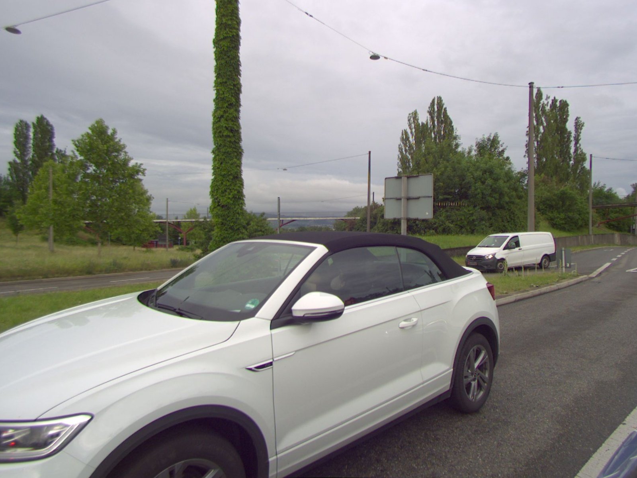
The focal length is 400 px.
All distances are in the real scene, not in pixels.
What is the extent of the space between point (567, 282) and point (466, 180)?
21489 millimetres

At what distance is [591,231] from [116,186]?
57.3 metres

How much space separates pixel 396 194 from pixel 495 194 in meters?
21.0

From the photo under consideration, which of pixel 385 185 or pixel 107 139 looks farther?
pixel 107 139

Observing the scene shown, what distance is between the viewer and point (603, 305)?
8.47m

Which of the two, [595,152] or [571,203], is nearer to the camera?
[571,203]

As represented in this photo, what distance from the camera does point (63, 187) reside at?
99.1ft

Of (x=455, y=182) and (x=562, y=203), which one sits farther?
(x=562, y=203)

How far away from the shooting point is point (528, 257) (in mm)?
19506

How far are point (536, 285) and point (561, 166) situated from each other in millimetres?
75156

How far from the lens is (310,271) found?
3073 mm

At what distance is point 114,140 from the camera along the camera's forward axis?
30.4 metres

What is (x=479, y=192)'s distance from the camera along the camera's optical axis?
3214 cm

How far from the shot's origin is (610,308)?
8.19 metres

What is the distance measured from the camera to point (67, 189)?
91.5ft

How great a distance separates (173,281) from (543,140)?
7458 cm

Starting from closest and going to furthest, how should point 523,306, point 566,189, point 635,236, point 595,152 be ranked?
1. point 523,306
2. point 566,189
3. point 595,152
4. point 635,236

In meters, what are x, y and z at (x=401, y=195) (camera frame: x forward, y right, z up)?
(14.38, 3.03, 1.53)

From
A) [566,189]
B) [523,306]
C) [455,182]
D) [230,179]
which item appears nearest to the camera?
[523,306]

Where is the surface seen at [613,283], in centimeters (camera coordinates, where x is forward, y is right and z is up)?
(1272, 969, -141)

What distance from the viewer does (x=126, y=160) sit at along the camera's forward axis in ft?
103

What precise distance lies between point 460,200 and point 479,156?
4.23 metres

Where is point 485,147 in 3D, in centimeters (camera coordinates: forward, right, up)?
(3630, 1561, 824)
